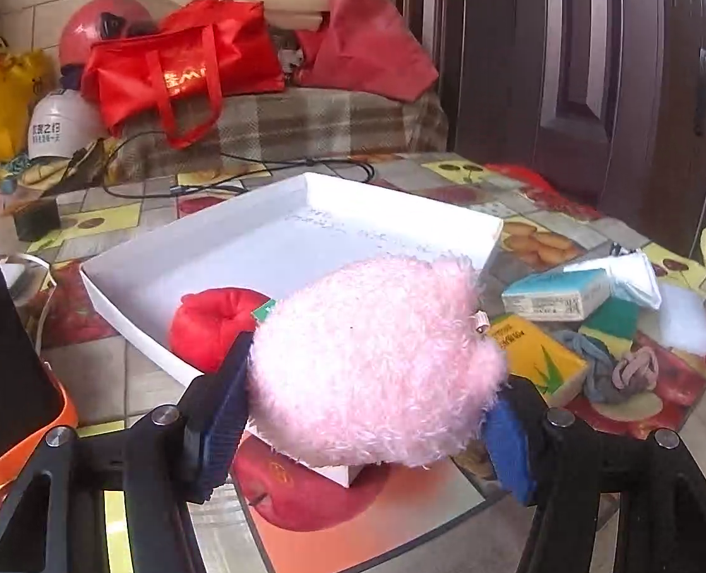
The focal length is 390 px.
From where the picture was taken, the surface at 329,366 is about 9.3 centimetres away.
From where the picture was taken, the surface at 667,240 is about 49.8 centimetres away.
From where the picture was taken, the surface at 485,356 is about 9.2 centimetres away.
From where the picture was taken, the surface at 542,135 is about 84.3 centimetres away.
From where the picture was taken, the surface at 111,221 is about 44.0 centimetres away.
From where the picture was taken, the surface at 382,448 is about 8.9 centimetres away.
